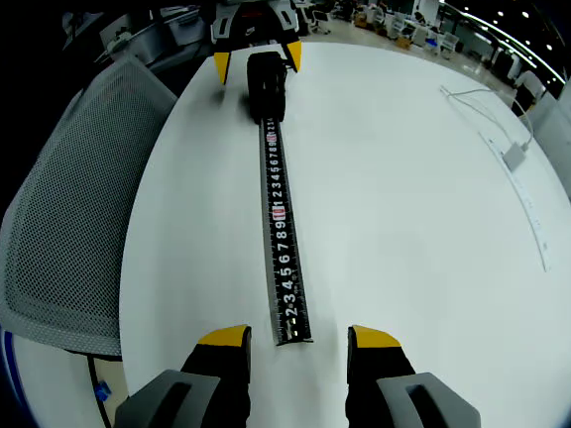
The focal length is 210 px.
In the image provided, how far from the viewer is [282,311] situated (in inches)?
5.46

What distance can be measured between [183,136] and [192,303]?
0.709ft

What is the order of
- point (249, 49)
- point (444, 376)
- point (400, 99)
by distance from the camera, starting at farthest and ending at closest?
point (249, 49), point (400, 99), point (444, 376)

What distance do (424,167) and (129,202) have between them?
0.38m

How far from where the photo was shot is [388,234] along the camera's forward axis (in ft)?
0.55

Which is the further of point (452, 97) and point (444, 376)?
point (452, 97)

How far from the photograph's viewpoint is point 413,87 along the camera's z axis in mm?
287

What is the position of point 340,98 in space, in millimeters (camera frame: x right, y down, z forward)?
(76, -168, 262)

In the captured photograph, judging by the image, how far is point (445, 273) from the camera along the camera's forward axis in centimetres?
14.3

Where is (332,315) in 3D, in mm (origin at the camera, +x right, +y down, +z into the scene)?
(34, 75, 140)

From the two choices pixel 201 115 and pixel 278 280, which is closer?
pixel 278 280

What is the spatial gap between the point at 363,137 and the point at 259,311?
0.696 feet

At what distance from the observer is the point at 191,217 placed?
0.19 meters

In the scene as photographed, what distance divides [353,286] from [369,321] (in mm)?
31

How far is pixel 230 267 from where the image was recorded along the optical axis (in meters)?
0.16

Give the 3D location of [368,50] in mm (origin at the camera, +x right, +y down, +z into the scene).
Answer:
(207, -441, 398)

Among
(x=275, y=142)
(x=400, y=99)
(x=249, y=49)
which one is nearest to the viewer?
(x=275, y=142)

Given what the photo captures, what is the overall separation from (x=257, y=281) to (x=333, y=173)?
12.3 centimetres

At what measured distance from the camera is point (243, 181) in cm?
20.3

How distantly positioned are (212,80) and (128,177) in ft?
0.81

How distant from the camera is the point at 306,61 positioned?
346 mm

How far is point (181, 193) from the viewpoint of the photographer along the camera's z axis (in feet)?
0.67
